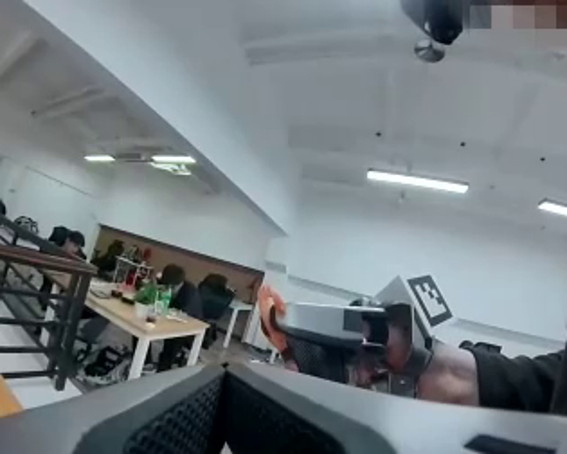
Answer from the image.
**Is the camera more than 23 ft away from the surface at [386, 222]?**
no

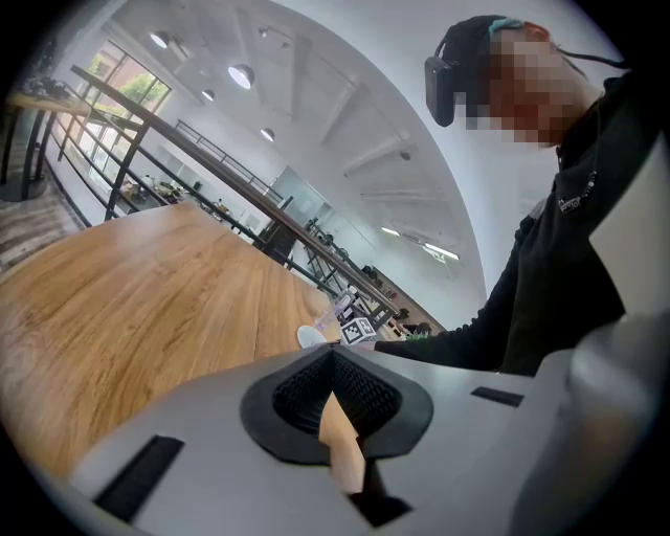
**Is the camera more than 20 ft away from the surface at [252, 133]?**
no

